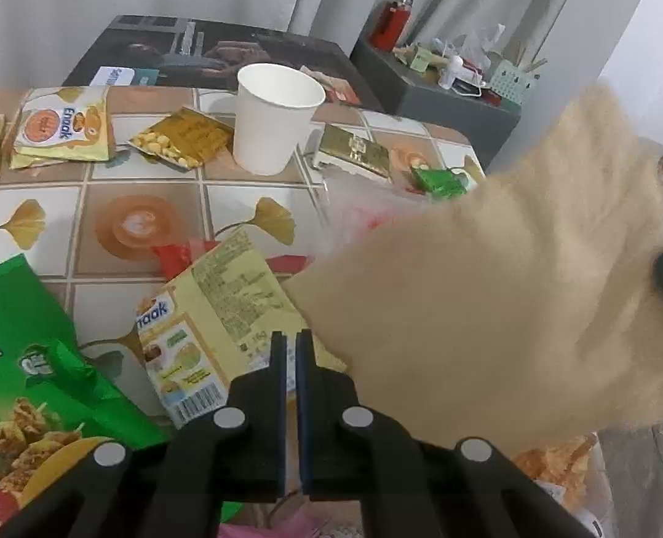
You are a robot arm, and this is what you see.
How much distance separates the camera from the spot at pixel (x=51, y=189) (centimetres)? I'd estimate 23.3 cm.
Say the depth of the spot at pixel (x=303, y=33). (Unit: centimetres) I'd estimate 81.8 cm.
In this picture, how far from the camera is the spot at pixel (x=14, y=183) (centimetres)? 22.1 cm, roughly.
